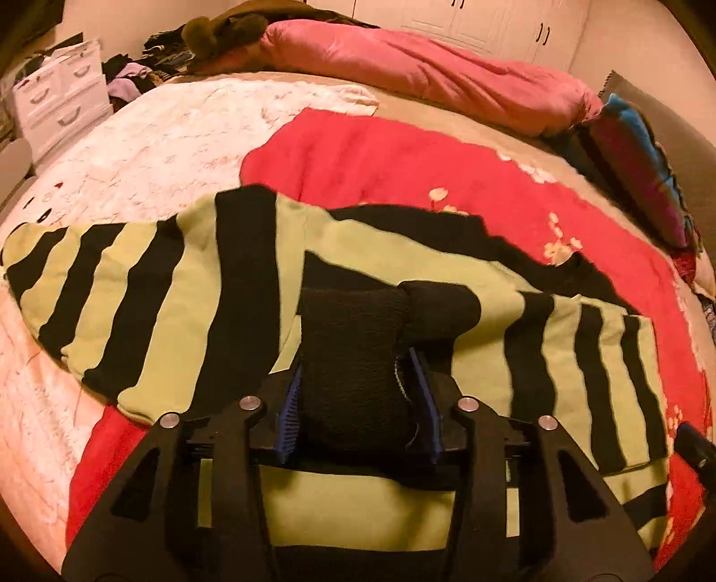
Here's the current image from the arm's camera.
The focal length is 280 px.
Depth check: which is nearer the camera, the point at 509,272 or the point at 345,331?
The point at 345,331
The point at 466,236 — depth? Roughly is fine.
Approximately 0.21 metres
For this image, is the camera closer to the point at 308,262 or not, when compared with the point at 193,445? Write 1 for yes and 0 for no.
0
